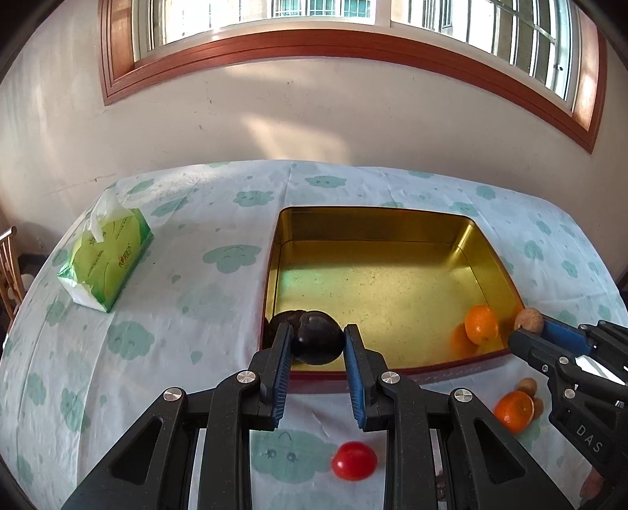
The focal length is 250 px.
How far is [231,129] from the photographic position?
1.711 feet

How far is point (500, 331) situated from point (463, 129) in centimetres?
49.8

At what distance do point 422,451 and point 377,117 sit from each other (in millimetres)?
580

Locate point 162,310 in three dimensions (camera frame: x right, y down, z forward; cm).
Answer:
(-16.0, 5.6, 21.8)

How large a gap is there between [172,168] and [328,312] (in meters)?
0.475

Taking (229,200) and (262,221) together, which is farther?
(229,200)

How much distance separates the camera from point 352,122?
49.5 cm

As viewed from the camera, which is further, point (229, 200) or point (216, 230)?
point (229, 200)

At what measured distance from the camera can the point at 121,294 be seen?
229 mm

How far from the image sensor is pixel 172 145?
21.38 inches

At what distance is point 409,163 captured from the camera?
21.50 inches

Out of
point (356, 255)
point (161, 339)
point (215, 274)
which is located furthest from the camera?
point (356, 255)

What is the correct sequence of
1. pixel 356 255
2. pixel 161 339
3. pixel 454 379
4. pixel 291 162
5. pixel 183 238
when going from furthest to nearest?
pixel 291 162 → pixel 183 238 → pixel 356 255 → pixel 161 339 → pixel 454 379

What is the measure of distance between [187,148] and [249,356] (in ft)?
1.952

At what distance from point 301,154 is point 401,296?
0.453 meters

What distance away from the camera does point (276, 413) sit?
6.8 cm

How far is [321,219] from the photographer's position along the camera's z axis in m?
0.270

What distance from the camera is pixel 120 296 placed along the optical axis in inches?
8.87

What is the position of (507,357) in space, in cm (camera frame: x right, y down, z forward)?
(20.0, 10.2, 17.7)

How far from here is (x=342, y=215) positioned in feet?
0.877

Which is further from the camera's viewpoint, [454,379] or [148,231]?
[148,231]

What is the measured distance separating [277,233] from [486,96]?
0.596m

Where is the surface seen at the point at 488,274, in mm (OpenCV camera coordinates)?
(198, 20, 227)
